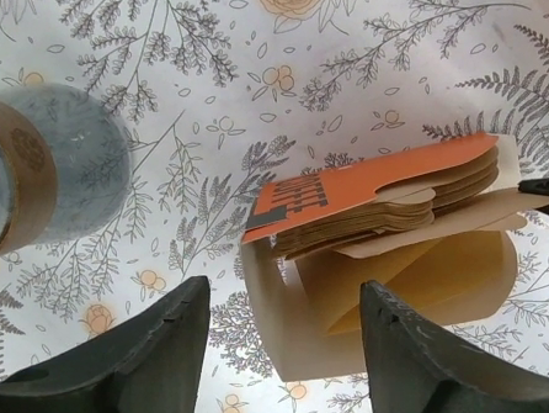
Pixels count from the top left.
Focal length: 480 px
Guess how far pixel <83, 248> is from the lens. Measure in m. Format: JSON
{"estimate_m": 0.299}

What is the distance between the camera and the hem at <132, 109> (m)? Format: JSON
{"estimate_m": null}

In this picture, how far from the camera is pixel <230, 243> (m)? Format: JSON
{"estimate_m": 0.292}

